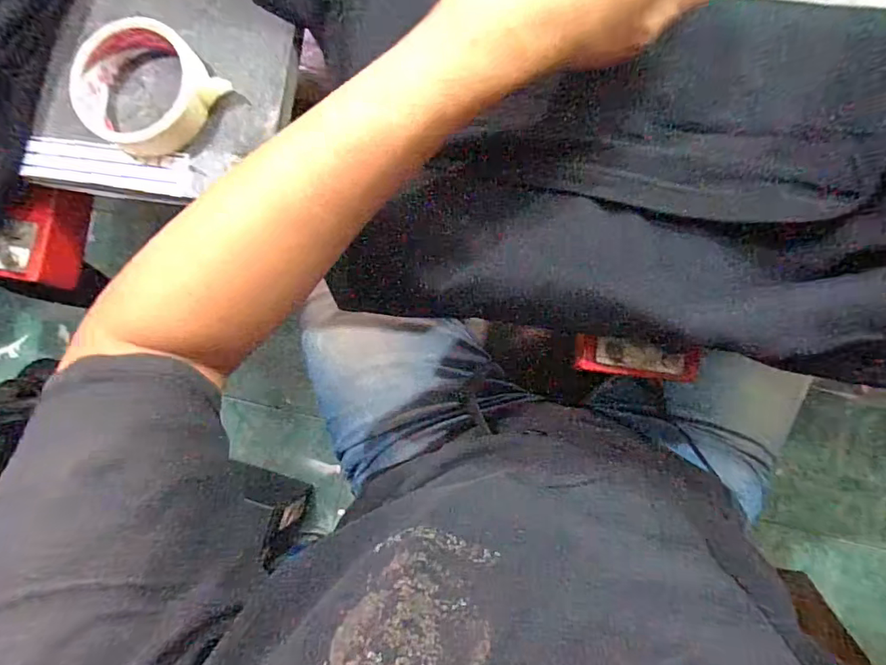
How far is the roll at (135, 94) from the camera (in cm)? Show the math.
Opposite edges: (85, 39), (194, 141)
Real size ≈ 10.7 cm
Size in pixels = √((194 − 85)² + (141 − 39)²) = 149 px
Focal length ≈ 490 px
Distance from the camera = focal length × real size / size in pixels = 490 × 10.7 / 149 = 35.2 cm
